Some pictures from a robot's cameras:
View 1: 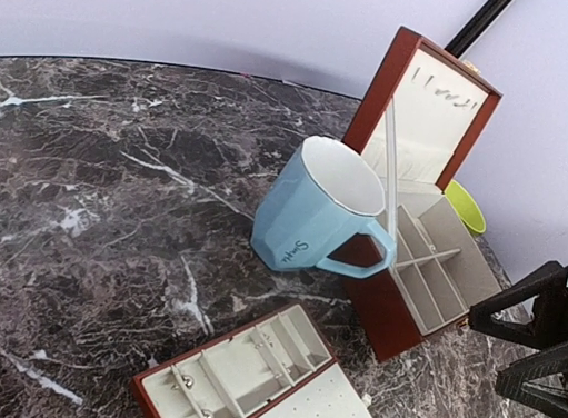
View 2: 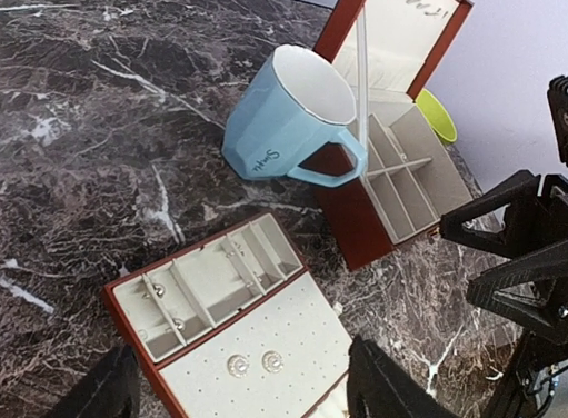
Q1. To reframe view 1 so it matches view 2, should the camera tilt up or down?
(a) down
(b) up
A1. (a) down

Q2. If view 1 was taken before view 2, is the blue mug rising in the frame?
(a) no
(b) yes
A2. (b) yes

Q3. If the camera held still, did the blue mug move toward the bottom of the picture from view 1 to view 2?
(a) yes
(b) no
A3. (b) no

